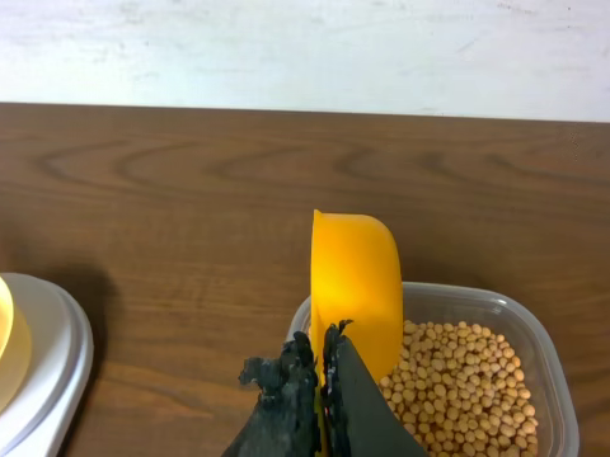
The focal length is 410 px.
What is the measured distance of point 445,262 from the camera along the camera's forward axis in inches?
14.70

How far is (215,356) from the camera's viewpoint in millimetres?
317

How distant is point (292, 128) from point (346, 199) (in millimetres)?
126

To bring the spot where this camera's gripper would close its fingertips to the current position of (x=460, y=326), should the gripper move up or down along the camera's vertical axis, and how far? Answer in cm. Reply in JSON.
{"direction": "down", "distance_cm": 3.3}

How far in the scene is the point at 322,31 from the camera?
1.414ft

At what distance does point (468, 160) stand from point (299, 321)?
30.4 centimetres

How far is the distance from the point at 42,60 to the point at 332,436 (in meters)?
0.552

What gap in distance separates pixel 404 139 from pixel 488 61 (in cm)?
12.2

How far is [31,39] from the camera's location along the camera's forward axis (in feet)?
1.471

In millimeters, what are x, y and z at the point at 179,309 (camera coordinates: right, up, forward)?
(-103, -67, 341)

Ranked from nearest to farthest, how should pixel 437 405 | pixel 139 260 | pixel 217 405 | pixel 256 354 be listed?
1. pixel 437 405
2. pixel 217 405
3. pixel 256 354
4. pixel 139 260

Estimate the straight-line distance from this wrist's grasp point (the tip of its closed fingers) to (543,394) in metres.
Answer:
0.208

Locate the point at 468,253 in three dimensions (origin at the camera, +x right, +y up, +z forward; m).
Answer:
(0.151, -0.023, 0.380)

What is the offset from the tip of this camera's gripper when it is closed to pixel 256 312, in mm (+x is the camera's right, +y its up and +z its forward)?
(-40, -35, 245)

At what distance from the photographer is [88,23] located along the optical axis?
43.2cm

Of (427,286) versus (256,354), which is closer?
(427,286)

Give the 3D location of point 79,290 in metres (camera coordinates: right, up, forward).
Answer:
(-0.193, -0.053, 0.352)

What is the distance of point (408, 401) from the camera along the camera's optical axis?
0.249 meters

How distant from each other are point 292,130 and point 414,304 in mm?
280

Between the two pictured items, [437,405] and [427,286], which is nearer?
[437,405]

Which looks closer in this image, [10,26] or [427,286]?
[427,286]

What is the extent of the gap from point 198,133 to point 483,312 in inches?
14.09

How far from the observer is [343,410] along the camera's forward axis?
0.209 ft

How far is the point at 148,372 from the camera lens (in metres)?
0.309

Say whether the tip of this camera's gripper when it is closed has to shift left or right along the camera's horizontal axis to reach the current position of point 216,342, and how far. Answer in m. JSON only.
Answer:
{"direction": "left", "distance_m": 0.070}

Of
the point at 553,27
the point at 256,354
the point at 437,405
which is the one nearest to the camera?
the point at 437,405

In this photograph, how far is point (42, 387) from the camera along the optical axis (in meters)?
0.266
